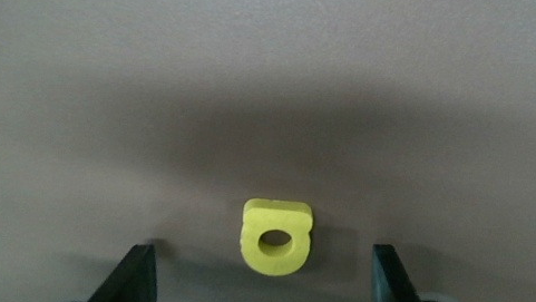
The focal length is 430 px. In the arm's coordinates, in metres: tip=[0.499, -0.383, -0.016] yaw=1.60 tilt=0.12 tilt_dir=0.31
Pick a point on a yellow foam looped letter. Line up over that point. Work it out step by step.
Yellow foam looped letter: at (263, 214)
Spot straight below the gripper: (263, 259)
Offset right in the image ≈ 0.001 m
Offset up in the image ≈ 0.026 m
Image right, in the arm's axes = (cos(yaw), sin(yaw)) = (cos(1.60), sin(1.60)) = (-0.029, 1.000)
Image up, in the arm's axes = (-sin(yaw), cos(yaw)) = (-1.000, -0.029)
Move = offset right × image right + offset up × image up = 0.001 × (-0.029, 1.000) + 0.026 × (-1.000, -0.029) = (-0.026, 0.000) m
New position = tip + move = (0.499, -0.383) + (-0.026, 0.000) = (0.473, -0.383) m
Distance to move = √((-0.026)² + 0.000²) = 0.026 m
Lined up to begin with (within 0.02 m)? 0.026 ≥ 0.02, so no
